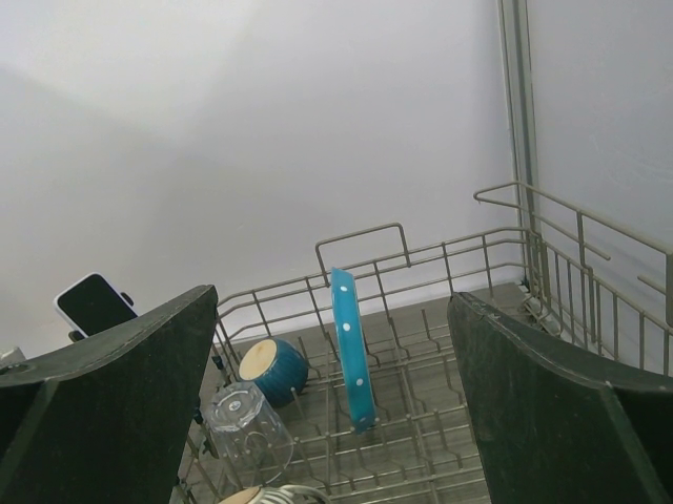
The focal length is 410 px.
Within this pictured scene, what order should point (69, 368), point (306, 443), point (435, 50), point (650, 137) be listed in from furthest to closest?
point (435, 50) → point (306, 443) → point (650, 137) → point (69, 368)

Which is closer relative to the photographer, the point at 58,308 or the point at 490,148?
the point at 58,308

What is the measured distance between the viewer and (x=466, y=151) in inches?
27.79

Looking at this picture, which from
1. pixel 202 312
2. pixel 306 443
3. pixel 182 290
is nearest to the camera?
pixel 202 312

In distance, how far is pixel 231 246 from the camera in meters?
0.776

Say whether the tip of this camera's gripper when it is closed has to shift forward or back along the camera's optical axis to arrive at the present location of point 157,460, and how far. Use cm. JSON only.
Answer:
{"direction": "back", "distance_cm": 4.6}

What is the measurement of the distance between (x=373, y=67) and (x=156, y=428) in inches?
25.76

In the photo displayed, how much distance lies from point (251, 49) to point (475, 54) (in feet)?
1.159

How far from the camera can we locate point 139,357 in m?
0.093

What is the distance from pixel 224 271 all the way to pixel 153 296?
6.33 inches

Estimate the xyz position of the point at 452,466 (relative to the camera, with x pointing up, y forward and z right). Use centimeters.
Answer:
(-23.8, 45.1, 12.7)

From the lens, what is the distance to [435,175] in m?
0.723

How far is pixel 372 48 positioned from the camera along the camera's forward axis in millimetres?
642

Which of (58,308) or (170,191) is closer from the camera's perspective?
(58,308)

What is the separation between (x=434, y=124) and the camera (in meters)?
0.688

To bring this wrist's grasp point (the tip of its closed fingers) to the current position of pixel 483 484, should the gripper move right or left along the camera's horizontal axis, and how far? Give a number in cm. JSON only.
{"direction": "right", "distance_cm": 15.4}

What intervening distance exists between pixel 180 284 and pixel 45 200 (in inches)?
11.02

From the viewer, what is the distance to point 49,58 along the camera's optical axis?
0.648 metres

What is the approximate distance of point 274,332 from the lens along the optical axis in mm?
806

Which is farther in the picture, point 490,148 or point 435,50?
point 490,148

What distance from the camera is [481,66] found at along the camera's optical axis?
2.140 feet

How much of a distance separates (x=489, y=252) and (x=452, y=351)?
25.2cm

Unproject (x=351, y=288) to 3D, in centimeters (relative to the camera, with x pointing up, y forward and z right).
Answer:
(-4.0, 45.0, 1.5)

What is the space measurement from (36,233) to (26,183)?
9.7 cm

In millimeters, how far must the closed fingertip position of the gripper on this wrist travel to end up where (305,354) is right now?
569

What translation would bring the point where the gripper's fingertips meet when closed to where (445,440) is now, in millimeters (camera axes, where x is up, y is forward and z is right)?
(-199, 320, 126)

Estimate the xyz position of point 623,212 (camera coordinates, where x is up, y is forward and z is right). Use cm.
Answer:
(4.5, 47.2, 33.0)
